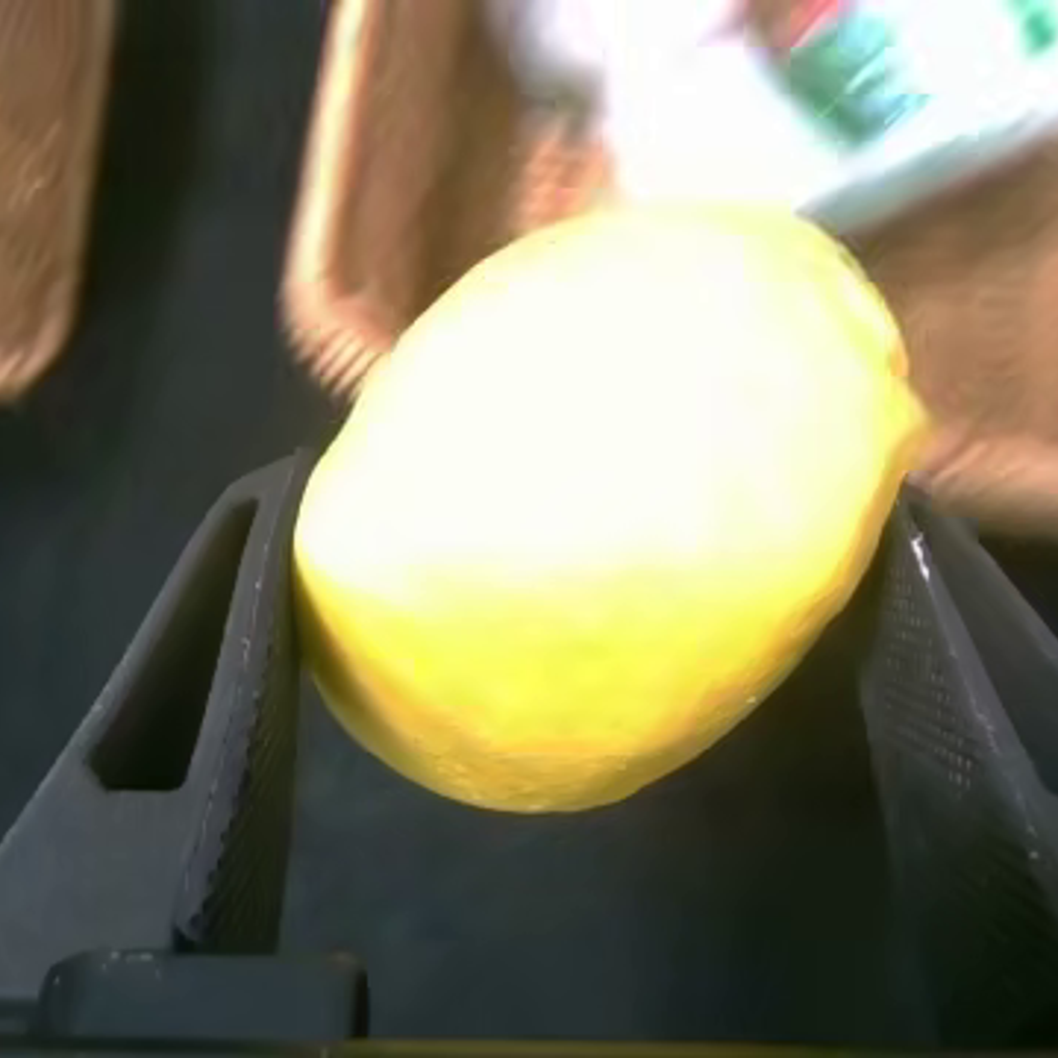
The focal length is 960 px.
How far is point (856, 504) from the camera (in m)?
0.103
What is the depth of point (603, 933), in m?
0.251
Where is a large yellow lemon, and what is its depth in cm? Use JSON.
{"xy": [603, 489], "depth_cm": 9.6}
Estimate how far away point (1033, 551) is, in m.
0.241
